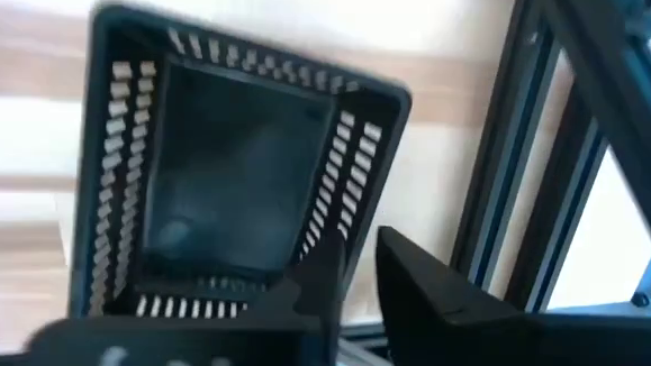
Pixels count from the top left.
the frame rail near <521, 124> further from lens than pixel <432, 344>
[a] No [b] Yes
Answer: [b] Yes
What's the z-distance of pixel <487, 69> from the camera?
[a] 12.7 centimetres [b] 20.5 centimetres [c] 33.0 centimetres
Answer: [b] 20.5 centimetres
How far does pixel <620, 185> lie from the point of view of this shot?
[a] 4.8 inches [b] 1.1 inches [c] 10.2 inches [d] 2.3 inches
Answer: [c] 10.2 inches
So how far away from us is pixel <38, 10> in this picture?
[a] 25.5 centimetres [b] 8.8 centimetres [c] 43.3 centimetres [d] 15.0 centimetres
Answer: [d] 15.0 centimetres
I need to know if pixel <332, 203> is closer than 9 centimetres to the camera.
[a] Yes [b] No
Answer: [b] No
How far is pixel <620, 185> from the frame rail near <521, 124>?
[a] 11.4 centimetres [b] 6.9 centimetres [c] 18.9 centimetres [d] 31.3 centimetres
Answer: [a] 11.4 centimetres
